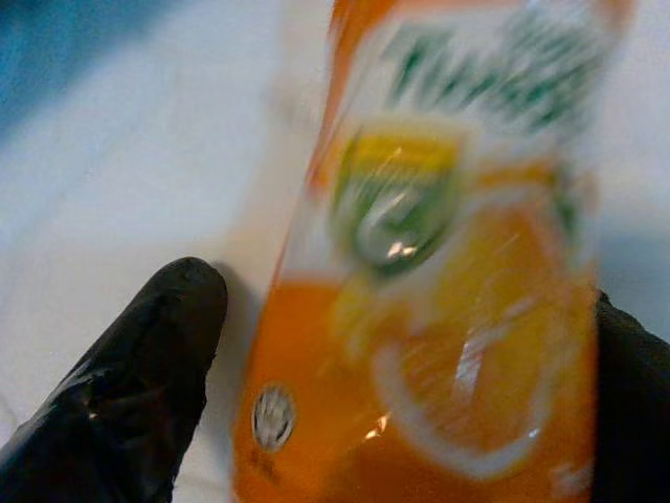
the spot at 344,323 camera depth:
65 millimetres
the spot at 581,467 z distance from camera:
64 millimetres
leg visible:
No
